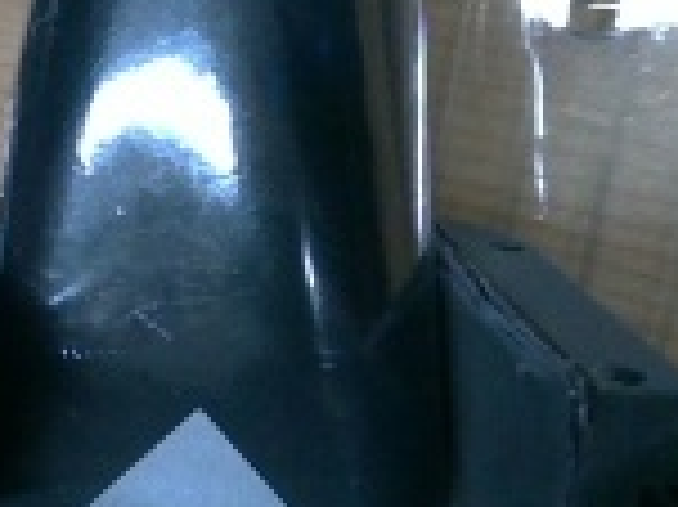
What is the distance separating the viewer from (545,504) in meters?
0.080

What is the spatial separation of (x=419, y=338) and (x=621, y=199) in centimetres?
5.9

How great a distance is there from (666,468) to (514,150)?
0.070m

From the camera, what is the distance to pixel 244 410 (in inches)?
3.08

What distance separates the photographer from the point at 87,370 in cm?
7.8

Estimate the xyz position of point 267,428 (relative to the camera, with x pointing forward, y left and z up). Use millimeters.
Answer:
(78, 6, -14)

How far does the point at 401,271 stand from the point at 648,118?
6.2 centimetres

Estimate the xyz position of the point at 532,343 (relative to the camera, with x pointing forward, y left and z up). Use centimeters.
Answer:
(8.2, -1.4, -0.7)

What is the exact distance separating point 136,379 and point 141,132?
21 millimetres

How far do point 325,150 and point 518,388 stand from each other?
24mm

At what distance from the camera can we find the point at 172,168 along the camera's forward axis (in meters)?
0.080

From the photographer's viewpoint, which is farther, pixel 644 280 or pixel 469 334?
pixel 644 280

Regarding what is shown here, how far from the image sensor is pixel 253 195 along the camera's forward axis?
80mm

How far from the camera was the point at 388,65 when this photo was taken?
0.285 feet

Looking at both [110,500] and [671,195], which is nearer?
[110,500]

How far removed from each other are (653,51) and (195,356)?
83 mm

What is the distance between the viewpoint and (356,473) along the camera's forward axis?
0.262ft

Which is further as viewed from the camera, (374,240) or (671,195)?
(671,195)

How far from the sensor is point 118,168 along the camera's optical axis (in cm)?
8.0

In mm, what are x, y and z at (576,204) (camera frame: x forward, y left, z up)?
(139, -30, 7)

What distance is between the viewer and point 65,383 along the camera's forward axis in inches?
3.06
